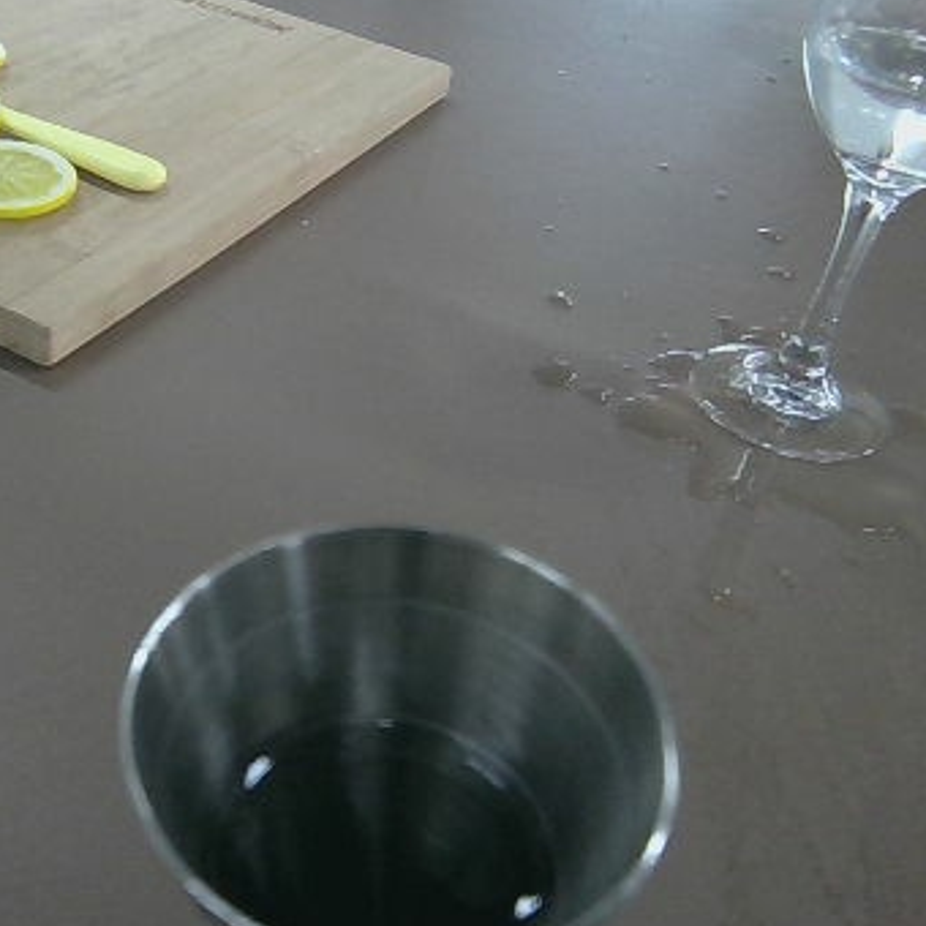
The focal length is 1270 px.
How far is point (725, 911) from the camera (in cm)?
28.7
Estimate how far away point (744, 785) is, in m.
0.32
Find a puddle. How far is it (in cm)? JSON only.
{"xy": [687, 401], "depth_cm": 45.5}
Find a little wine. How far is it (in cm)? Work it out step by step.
Position in the image: (366, 851)
Opposite edges: (224, 813), (555, 868)
Size in pixels = √((555 − 224)² + (868 − 813)²) = 336 px
Physical size ≈ 4.8 cm
Depth = focal length × physical size / size in pixels = 1270 × 4.8 / 336 = 18.1 cm
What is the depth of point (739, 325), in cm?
50.3
